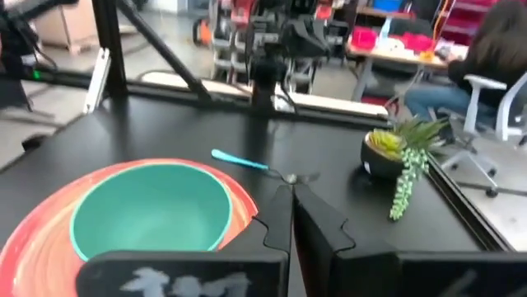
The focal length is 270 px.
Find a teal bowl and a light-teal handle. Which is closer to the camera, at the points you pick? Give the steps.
Teal bowl: at (158, 209), depth ~ 31.5 cm
Light-teal handle: at (220, 155), depth ~ 48.0 cm
Depths: 31.5 < 48.0
Answer: teal bowl
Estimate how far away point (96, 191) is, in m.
0.270
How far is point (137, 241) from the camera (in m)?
0.291
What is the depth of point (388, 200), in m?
0.441
